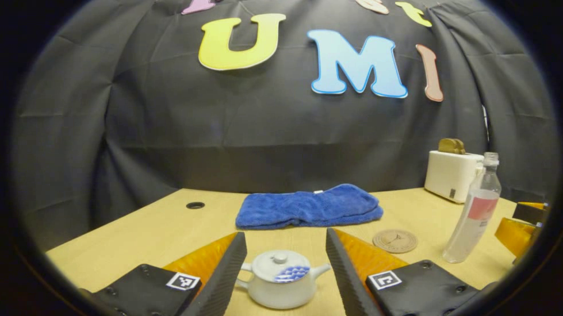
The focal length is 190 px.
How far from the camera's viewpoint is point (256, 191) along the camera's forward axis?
63.5 cm

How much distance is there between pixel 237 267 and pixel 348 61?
737mm

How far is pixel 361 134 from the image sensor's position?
0.60m

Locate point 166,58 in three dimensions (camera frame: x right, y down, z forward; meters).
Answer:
(-0.479, -0.458, 0.542)

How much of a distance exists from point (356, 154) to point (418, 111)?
1.159 ft

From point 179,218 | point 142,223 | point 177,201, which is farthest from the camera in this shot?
point 177,201

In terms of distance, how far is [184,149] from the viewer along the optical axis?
1.972 ft

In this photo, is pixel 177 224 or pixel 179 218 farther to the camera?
pixel 179 218

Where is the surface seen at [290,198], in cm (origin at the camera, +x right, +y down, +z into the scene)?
(2.2, 11.9, 46.4)

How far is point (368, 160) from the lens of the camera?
2.014ft

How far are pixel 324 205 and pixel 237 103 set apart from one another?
0.45 metres

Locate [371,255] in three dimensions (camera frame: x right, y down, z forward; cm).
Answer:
(5.6, 7.1, 9.1)

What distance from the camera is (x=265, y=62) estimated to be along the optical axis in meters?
0.57

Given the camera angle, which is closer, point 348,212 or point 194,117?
point 348,212

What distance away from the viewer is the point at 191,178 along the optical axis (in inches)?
25.16

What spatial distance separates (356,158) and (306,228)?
0.36 m

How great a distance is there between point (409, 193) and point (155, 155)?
0.96m

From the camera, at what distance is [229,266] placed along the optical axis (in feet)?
0.30

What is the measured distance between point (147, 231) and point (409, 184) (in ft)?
2.85

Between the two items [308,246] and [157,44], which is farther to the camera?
[157,44]

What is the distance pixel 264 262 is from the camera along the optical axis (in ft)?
0.56

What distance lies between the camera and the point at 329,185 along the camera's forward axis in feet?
2.06

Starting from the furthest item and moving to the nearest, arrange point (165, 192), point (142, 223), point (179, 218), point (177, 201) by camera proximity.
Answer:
1. point (165, 192)
2. point (177, 201)
3. point (179, 218)
4. point (142, 223)
